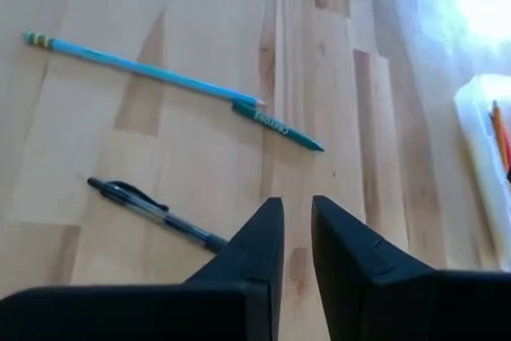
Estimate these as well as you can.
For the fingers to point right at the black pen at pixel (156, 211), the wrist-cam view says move down.
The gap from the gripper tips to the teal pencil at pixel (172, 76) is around 19.7 centimeters.
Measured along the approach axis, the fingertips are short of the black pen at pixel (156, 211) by 10.8 centimeters.
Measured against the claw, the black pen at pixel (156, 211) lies left.
